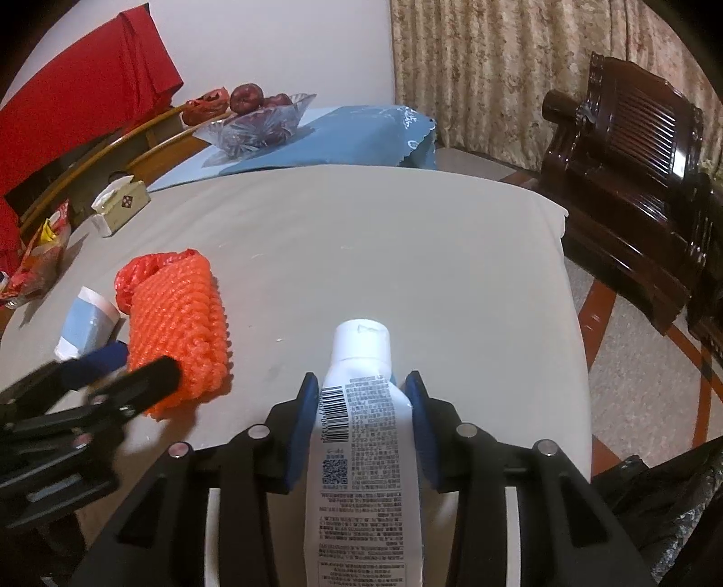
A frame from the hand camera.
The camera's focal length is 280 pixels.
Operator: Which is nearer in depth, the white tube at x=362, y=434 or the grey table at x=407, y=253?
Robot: white tube
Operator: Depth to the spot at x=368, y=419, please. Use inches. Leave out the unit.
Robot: 4.0
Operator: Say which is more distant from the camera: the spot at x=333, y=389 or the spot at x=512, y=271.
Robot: spot at x=512, y=271
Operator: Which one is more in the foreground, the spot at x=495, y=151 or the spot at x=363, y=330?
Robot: spot at x=363, y=330
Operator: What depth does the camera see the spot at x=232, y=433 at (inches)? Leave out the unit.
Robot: 4.8
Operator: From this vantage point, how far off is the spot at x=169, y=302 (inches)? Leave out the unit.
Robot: 5.4
